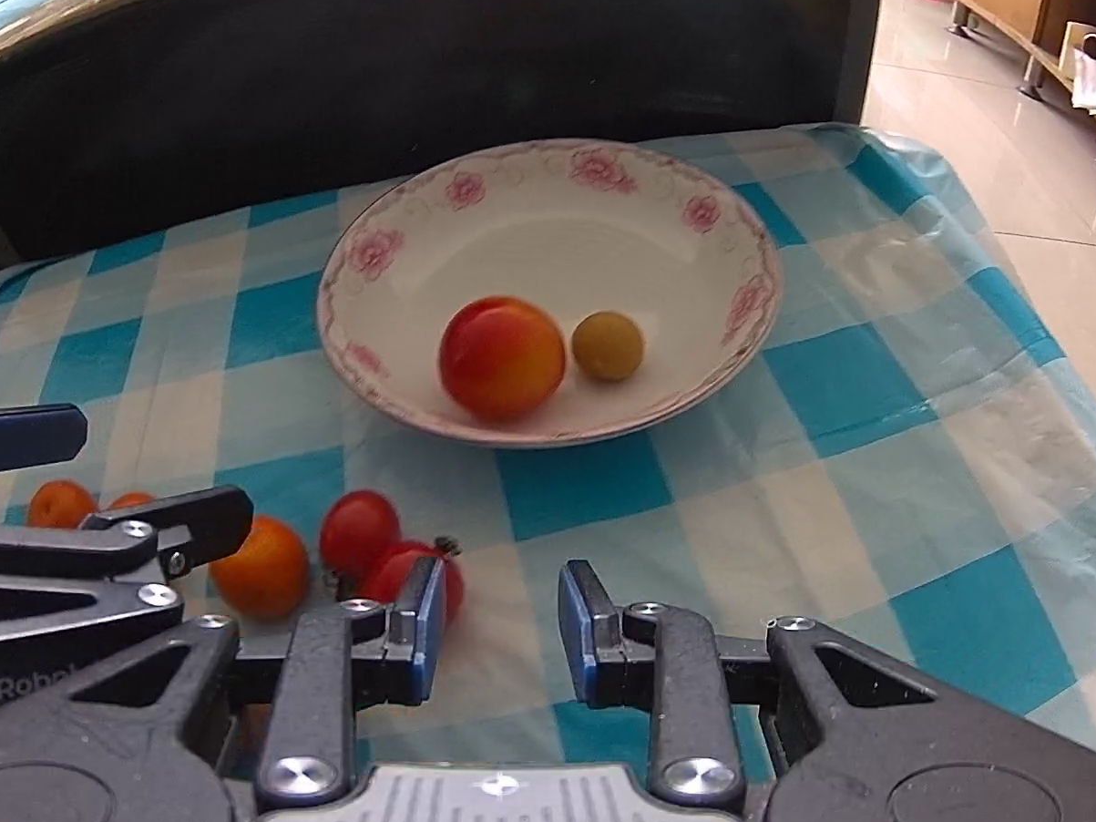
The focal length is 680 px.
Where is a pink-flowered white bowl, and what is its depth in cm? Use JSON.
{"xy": [752, 309], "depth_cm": 23.5}
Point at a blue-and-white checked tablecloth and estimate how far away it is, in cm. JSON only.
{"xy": [839, 368], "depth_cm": 24.6}
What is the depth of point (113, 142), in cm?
35.7
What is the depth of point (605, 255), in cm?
29.2
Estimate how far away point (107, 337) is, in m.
0.315
